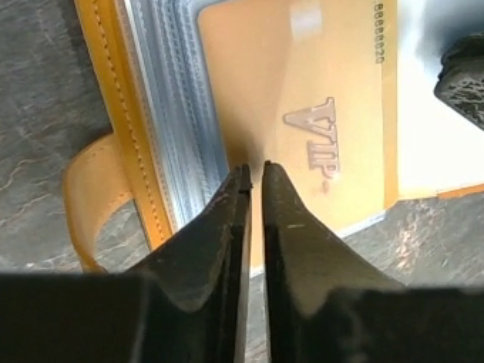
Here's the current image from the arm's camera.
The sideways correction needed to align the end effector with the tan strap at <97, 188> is 1.6 inches left.
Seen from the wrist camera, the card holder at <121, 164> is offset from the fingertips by 1.4 inches left.
